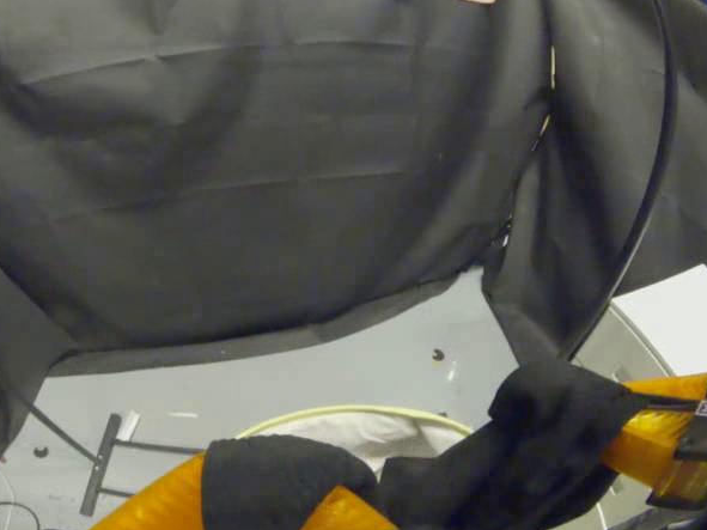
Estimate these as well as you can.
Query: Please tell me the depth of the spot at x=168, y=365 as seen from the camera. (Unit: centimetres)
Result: I'd say 105.4 centimetres.
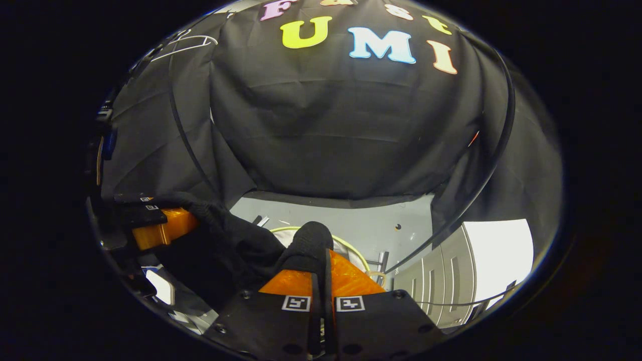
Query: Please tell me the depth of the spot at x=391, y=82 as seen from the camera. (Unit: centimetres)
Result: I'd say 56.7 centimetres.
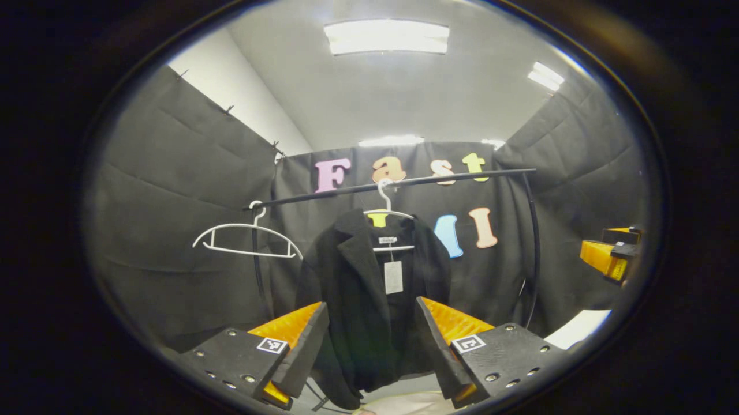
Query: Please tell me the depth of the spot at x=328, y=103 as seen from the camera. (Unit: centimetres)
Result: I'd say 225.3 centimetres.
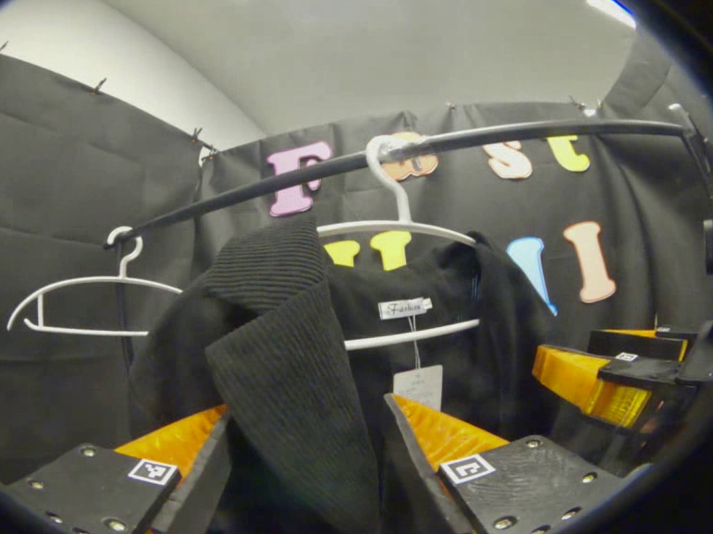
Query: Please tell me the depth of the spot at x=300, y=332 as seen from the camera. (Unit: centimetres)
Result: I'd say 13.7 centimetres.
